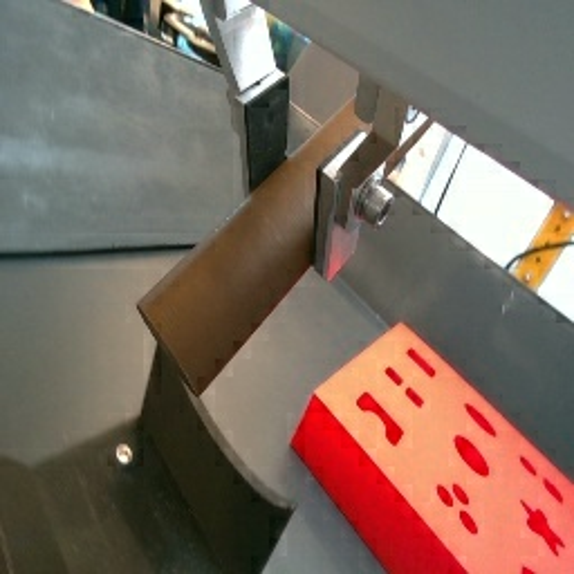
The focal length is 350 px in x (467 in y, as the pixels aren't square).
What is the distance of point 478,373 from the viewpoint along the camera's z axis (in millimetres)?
499

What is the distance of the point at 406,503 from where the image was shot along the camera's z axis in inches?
9.87

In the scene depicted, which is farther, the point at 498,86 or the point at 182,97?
the point at 182,97

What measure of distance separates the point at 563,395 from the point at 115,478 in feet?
1.73

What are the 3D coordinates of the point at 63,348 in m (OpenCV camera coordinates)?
(-0.169, 0.036, 0.271)

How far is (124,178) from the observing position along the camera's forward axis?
15.47 inches

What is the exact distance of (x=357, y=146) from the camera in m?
0.12

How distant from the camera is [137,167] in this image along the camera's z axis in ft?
1.34

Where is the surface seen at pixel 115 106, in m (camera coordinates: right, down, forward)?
(-0.188, -0.155, 0.396)

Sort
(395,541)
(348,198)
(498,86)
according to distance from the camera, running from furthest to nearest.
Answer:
1. (395,541)
2. (348,198)
3. (498,86)

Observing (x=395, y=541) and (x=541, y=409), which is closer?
(x=395, y=541)

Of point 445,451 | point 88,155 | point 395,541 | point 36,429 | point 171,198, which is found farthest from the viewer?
point 171,198

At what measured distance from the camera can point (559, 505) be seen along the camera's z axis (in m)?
0.34

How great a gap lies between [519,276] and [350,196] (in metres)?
0.53

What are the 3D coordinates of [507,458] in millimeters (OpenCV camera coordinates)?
(231, 131, 351)

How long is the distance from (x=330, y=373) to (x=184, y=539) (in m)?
0.23

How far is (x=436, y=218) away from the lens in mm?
541

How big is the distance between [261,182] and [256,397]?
21.7 cm

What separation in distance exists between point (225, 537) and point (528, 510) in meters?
0.28

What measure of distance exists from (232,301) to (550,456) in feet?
1.72

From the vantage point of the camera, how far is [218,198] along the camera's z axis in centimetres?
49.9

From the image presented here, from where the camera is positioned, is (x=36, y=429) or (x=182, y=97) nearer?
(x=36, y=429)

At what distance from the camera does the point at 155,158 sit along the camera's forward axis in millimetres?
428
